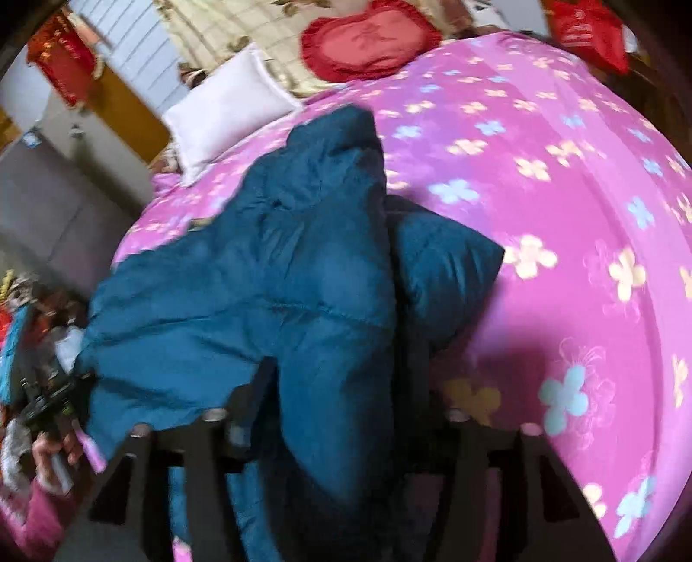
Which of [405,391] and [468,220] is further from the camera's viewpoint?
[468,220]

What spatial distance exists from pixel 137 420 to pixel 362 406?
0.178 metres

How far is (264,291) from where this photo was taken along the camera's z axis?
0.426ft

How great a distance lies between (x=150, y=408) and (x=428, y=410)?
0.577ft

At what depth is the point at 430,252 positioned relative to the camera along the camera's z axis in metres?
0.111

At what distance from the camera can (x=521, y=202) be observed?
0.561 feet

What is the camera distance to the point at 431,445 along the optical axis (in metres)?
0.063

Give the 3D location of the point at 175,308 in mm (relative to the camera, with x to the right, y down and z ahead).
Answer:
(-109, 9, 160)

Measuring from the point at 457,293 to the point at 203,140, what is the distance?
0.820 meters

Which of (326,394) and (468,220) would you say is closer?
(326,394)

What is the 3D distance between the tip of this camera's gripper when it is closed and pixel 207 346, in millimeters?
74

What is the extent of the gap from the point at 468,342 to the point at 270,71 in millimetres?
916

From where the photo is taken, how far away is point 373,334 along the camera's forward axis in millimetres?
83

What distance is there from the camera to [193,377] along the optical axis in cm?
13.4

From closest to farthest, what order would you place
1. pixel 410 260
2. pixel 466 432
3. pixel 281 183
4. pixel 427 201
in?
pixel 466 432, pixel 410 260, pixel 281 183, pixel 427 201

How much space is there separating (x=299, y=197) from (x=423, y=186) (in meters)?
0.144

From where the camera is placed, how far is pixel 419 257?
4.36 inches

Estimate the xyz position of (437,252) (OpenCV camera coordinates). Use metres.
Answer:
(0.046, -0.019, 0.111)

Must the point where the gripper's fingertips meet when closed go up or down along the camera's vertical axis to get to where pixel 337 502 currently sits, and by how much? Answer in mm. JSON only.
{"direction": "down", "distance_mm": 27}

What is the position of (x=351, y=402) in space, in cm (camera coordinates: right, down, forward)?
(0.5, 3.1, 7.2)

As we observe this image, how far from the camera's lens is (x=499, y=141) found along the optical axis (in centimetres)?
21.4

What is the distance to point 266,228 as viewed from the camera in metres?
0.145

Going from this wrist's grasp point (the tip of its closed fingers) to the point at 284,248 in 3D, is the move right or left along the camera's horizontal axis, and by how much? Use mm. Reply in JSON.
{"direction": "left", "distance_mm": 25}

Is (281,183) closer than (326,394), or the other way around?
(326,394)

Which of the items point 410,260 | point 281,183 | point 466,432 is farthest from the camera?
point 281,183

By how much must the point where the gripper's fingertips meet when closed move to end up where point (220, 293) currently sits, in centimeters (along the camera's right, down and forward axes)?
(-6.8, -3.8, 1.8)

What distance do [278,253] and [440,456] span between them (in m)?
0.107
